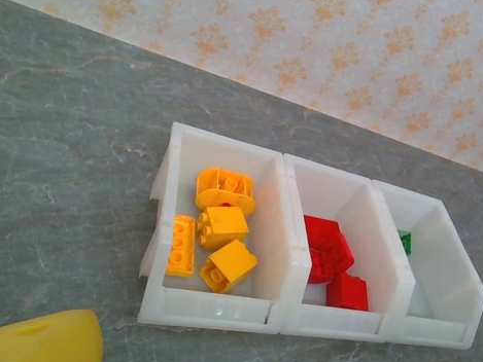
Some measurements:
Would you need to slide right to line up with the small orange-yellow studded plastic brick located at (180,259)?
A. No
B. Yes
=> A
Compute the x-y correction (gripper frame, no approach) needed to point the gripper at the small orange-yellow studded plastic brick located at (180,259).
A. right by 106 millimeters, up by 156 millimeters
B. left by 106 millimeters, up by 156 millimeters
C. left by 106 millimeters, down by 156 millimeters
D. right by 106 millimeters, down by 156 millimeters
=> C
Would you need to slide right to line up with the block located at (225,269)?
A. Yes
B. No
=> B
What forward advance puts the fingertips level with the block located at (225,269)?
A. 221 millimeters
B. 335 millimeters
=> A
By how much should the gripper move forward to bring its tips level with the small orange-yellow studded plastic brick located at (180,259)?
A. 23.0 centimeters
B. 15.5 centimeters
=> A
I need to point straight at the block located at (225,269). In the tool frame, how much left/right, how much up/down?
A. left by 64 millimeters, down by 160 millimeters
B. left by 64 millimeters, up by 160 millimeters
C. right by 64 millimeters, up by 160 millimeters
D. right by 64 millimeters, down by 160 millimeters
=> A
